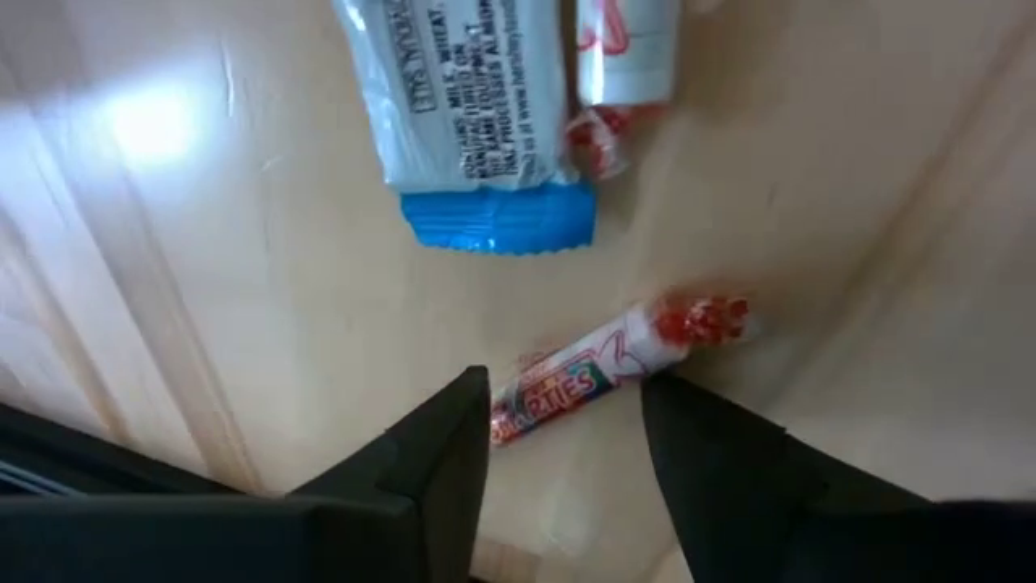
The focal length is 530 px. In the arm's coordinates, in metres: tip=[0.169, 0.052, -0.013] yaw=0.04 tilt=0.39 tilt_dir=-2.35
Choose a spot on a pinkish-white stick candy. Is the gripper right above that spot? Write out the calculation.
Pinkish-white stick candy: pixel (612, 365)
Spot straight below the gripper: (571, 387)
Offset right in the picture ≈ 0.007 m
Offset up in the picture ≈ 0.011 m
Picture right, in the arm's axes = (cos(yaw), sin(yaw)) = (cos(0.04), sin(0.04)) = (0.999, 0.040)
Picture up, in the arm's axes = (-sin(yaw), cos(yaw)) = (-0.040, 0.999)
Move = offset right · picture right + offset up · picture up = 0.007 · (0.999, 0.040) + 0.011 · (-0.040, 0.999) = (0.007, 0.011) m
Target = tip + move = (0.169, 0.052) + (0.007, 0.011) = (0.176, 0.063) m
Distance to move = √(0.007² + 0.011²) = 0.013 m
Lined up (within 0.02 m)? 0.013 < 0.02, so yes
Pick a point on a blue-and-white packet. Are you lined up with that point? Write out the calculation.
Blue-and-white packet: pixel (470, 112)
Spot straight below the gripper: (571, 387)
Offset right in the picture ≈ -0.014 m
Offset up in the picture ≈ 0.059 m
Picture right, in the arm's axes = (cos(yaw), sin(yaw)) = (cos(0.04), sin(0.04)) = (0.999, 0.040)
Picture up, in the arm's axes = (-sin(yaw), cos(yaw)) = (-0.040, 0.999)
Move = offset right · picture right + offset up · picture up = -0.014 · (0.999, 0.040) + 0.059 · (-0.040, 0.999) = (-0.016, 0.058) m
Target = tip + move = (0.169, 0.052) + (-0.016, 0.058) = (0.153, 0.110) m
Distance to move = √((-0.016)² + 0.058²) = 0.060 m
Lined up (within 0.02 m)? 0.060 ≥ 0.02, so no
